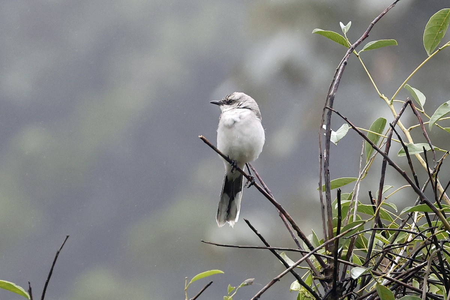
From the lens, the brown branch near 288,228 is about 1.25 m away.
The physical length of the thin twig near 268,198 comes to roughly 0.29 m.
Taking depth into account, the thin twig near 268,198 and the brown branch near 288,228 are 0.11 m apart.
